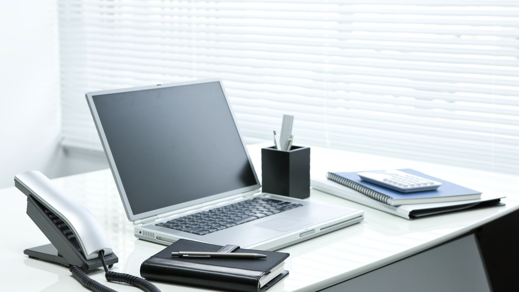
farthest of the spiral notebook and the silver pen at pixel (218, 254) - The spiral notebook.
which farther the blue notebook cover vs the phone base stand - The blue notebook cover.
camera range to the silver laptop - 1.28 m.
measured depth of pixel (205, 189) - 1.28 m.
